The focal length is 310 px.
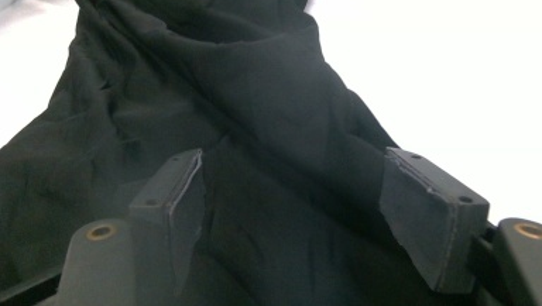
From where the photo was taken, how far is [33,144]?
18.1 cm

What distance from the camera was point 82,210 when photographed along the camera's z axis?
6.24 inches

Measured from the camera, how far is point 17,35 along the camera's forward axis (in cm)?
25.1

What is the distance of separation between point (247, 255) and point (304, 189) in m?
0.044

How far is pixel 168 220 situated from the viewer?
0.065 m

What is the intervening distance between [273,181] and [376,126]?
65 millimetres

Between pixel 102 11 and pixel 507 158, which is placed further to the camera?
pixel 102 11

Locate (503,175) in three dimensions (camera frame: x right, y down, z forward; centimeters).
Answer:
(11.7, 1.1, 15.6)

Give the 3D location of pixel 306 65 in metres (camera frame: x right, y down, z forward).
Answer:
(0.023, -0.056, 0.197)

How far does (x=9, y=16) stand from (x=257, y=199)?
0.291 metres

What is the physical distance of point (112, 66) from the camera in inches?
8.43

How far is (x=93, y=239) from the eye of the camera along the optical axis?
6.2 cm

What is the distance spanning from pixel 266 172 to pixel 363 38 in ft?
0.411

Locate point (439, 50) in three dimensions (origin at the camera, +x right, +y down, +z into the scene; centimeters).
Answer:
(11.3, -6.9, 20.6)

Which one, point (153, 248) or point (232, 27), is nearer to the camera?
point (153, 248)

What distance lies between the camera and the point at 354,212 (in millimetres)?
142

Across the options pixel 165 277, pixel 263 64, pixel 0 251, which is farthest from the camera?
pixel 263 64

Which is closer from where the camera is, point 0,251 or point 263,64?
point 0,251

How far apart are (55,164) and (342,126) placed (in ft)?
0.529

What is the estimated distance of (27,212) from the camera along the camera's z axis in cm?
16.0

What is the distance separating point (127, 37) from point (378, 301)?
0.230 meters

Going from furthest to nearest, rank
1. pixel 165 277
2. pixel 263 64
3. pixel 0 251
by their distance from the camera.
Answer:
pixel 263 64 > pixel 0 251 > pixel 165 277

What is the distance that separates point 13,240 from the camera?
15.0 cm
